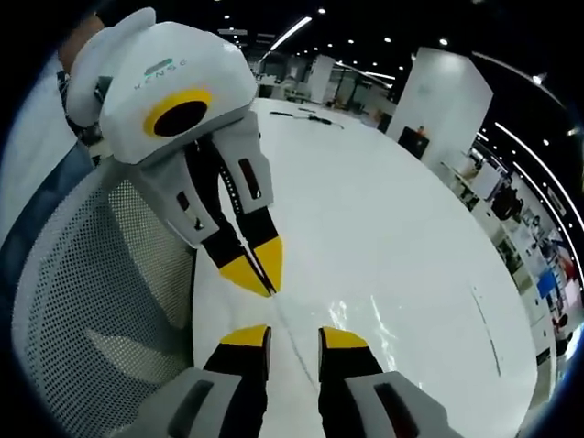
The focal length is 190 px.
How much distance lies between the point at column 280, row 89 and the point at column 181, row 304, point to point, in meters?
roughly 4.884 meters
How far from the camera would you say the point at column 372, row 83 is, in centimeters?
The camera is 381.6 centimeters from the point at column 372, row 83.
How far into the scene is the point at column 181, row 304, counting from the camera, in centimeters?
It's roughly 18.6 centimeters from the lens.
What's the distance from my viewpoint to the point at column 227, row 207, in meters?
That's 0.315 meters.
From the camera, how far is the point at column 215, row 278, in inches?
I'd say 8.6 inches.
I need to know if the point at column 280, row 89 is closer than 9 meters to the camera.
Yes
